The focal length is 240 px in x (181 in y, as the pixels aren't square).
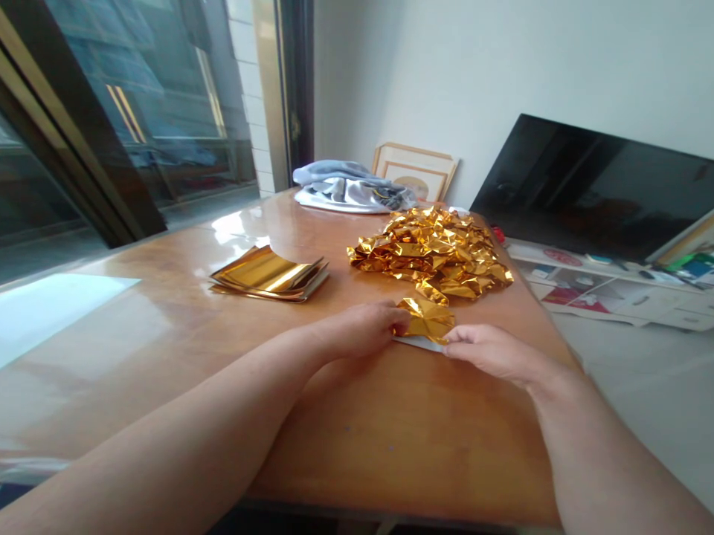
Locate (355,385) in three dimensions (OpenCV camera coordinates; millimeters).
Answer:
(-1, 184, 278)

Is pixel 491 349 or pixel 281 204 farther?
pixel 281 204

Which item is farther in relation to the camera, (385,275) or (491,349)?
(385,275)

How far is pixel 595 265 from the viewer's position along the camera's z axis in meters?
1.228

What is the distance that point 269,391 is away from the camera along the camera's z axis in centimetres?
19.9

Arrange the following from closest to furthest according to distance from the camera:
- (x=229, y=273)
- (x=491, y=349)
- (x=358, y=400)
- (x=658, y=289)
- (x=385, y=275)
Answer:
1. (x=491, y=349)
2. (x=358, y=400)
3. (x=229, y=273)
4. (x=385, y=275)
5. (x=658, y=289)

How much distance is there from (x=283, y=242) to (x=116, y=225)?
104.9 centimetres

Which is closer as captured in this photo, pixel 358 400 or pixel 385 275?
pixel 358 400

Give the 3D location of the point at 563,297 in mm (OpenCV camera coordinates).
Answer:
(1496, 286, 1456)

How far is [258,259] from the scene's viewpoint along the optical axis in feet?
1.470

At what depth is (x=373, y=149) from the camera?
1443mm

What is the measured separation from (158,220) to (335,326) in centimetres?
77.2

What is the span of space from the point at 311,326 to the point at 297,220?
4.561 feet

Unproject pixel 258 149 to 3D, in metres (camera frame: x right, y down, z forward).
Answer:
(-0.474, -0.792, 1.358)

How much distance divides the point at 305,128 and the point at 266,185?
0.445 m

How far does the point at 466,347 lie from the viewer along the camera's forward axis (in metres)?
0.251

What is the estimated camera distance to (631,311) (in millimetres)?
1357

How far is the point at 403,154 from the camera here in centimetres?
137.5

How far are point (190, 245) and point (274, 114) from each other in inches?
39.86

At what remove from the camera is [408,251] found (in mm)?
457

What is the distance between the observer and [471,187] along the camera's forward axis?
1.265 m

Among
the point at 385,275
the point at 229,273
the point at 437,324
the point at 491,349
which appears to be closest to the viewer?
the point at 491,349

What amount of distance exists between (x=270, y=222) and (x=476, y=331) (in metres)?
1.709
